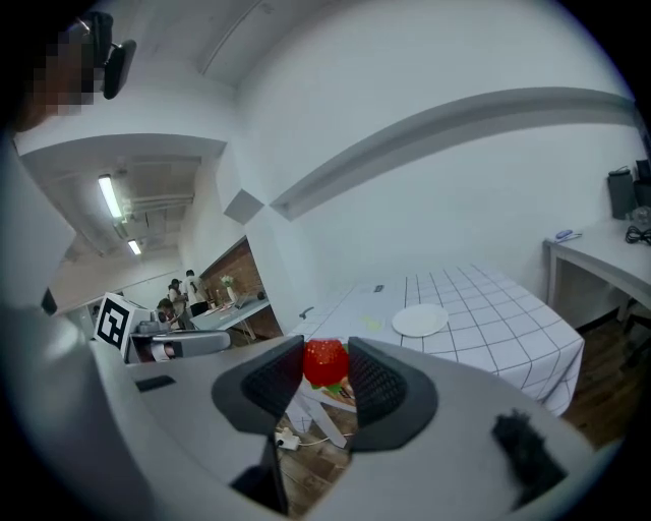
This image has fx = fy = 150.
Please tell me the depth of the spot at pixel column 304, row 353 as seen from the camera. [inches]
Around 3.9 inches.
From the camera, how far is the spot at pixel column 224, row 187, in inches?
46.8 inches, roughly.
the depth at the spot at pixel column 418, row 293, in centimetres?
Close to 55.5 centimetres.
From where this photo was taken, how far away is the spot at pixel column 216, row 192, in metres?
I'd estimate 1.917 metres.
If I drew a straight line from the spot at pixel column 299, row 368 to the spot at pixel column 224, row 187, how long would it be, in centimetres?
My estimate is 159.1 centimetres.
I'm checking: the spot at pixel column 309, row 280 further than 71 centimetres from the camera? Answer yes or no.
yes
